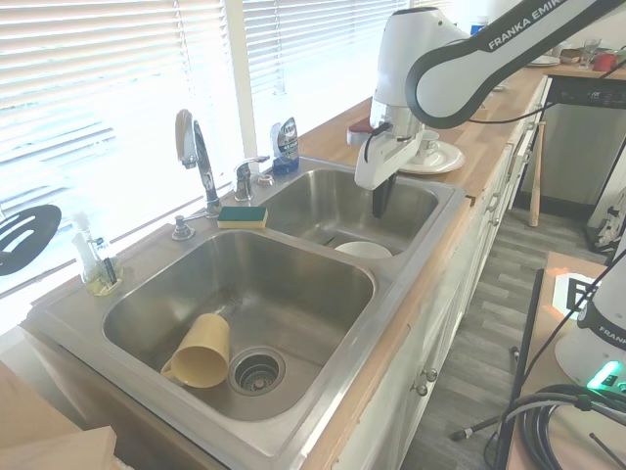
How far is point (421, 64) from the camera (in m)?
0.486
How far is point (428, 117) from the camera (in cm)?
50.6
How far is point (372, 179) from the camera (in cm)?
61.5
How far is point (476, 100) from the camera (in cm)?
47.1
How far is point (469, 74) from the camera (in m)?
0.458
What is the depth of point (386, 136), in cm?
62.1
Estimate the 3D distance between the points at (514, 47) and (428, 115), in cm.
11.5
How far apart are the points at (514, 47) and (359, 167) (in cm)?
26.2
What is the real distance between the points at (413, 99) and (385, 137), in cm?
11.5
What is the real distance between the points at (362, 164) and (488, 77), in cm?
21.7
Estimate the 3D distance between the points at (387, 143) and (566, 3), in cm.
27.4
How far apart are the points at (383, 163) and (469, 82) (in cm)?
19.4
